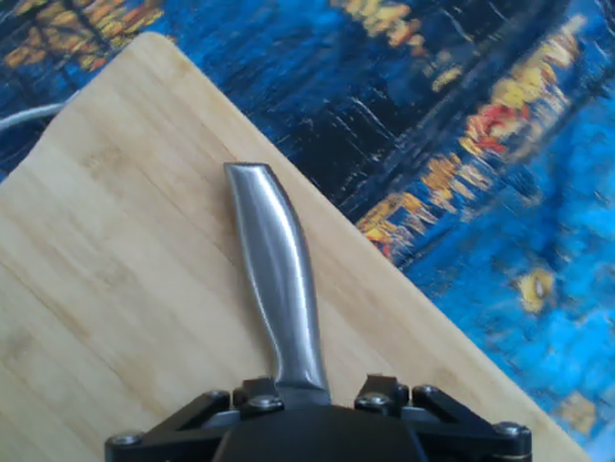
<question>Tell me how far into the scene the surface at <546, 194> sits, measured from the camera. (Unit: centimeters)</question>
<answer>The surface at <546, 194> sits about 30.8 centimeters away.</answer>
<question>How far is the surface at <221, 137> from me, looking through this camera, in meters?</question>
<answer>It's about 0.304 meters away.</answer>
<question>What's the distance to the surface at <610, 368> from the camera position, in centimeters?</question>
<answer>About 31.0 centimeters from the camera.</answer>
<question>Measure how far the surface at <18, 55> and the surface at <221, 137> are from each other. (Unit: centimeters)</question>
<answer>Around 12.2 centimeters.</answer>
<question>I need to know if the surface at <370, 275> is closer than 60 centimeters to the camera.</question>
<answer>Yes.</answer>
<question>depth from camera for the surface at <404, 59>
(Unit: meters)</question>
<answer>It's about 0.311 meters away.</answer>
